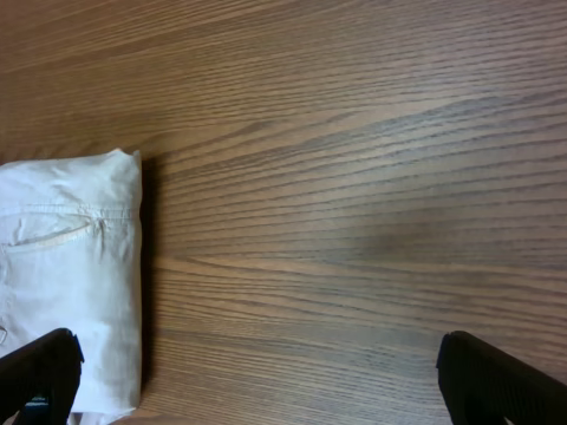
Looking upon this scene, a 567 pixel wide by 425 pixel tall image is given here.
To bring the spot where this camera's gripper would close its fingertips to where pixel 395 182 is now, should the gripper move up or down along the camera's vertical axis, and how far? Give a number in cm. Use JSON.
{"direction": "up", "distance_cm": 5.8}

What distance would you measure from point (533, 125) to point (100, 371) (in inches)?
15.75

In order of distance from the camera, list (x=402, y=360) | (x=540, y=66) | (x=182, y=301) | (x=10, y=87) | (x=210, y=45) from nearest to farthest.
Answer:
(x=540, y=66)
(x=402, y=360)
(x=210, y=45)
(x=182, y=301)
(x=10, y=87)

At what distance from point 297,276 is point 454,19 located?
0.23 metres

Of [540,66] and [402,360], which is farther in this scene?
[402,360]

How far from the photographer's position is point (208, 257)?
35.5cm

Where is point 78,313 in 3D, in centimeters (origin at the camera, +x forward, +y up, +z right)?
(33.4, -9.1, -18.5)

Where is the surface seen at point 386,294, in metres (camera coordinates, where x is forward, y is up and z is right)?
(0.309, -0.065, 0.081)

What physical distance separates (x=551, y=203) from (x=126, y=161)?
0.33 metres

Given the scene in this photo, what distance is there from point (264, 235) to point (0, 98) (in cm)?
36.0

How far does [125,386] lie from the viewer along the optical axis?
1.151 ft

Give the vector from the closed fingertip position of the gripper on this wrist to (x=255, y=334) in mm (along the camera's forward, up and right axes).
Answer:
(251, -76, -19)

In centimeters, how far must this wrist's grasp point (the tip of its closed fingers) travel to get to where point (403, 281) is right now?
23.3

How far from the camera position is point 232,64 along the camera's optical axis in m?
0.33

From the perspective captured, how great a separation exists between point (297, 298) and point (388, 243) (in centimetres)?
8.9

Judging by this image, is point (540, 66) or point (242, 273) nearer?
point (540, 66)

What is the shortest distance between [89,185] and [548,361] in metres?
0.38

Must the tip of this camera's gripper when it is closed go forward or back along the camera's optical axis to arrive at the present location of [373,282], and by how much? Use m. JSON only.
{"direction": "forward", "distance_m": 0.217}

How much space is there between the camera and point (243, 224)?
341 mm

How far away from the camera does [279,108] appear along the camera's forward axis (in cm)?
32.4

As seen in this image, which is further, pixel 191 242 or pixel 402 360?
pixel 191 242

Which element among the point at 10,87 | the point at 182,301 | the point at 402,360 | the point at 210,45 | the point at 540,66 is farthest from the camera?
the point at 10,87

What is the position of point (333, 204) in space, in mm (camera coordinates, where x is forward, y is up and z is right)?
(316, 6, 40)

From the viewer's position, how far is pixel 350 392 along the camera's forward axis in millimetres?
324

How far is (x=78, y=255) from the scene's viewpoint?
0.33m

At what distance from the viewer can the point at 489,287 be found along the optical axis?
287 mm

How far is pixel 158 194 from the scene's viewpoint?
366mm
